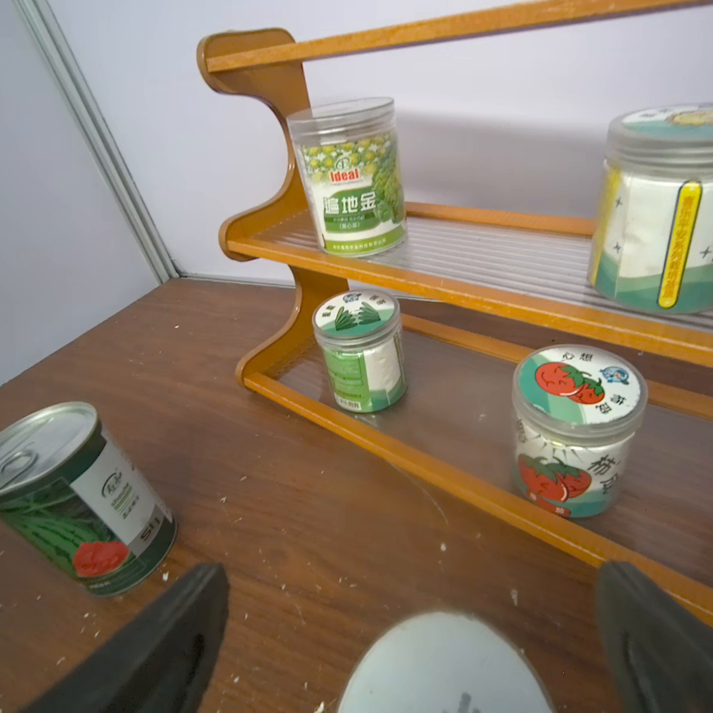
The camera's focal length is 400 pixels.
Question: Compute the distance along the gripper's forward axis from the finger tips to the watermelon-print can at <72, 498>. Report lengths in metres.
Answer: ~0.128 m

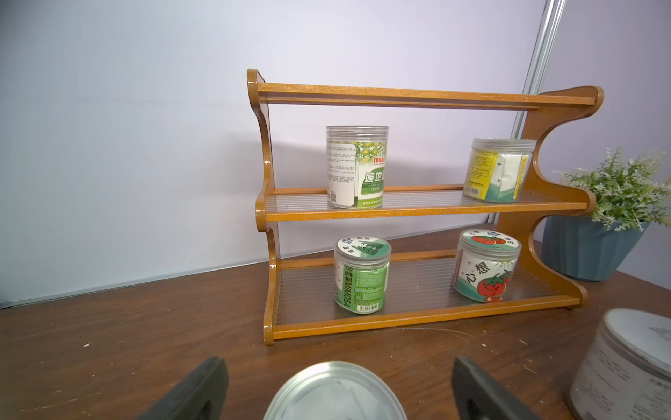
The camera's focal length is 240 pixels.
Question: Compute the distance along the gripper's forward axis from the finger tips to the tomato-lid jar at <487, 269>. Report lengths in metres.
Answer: ~0.223 m

